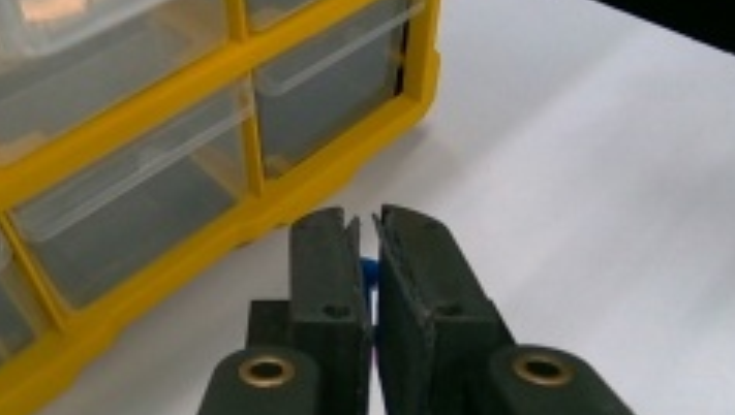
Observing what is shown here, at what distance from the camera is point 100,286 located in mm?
299

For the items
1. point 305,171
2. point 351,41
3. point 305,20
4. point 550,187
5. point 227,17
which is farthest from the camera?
point 550,187

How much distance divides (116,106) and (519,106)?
0.279 meters

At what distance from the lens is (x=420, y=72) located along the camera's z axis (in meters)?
0.399

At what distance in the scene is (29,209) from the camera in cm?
23.6

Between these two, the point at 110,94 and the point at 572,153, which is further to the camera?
the point at 572,153

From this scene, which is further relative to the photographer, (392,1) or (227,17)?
(392,1)

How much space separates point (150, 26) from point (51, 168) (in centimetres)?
6.5

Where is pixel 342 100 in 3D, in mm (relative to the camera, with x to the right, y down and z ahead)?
(-15, -59, 374)

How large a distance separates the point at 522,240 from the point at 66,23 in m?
0.295

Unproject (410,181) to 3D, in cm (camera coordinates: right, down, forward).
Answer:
(2.4, -1.5, 40.2)

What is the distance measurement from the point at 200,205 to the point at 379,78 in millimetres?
131

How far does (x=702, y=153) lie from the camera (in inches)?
16.81

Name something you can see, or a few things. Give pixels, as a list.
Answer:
- blue pin [373, 277]

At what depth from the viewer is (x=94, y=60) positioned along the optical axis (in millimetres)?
237

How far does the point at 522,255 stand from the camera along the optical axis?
0.367 metres

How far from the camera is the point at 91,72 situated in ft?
0.783

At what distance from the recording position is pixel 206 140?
0.286 meters
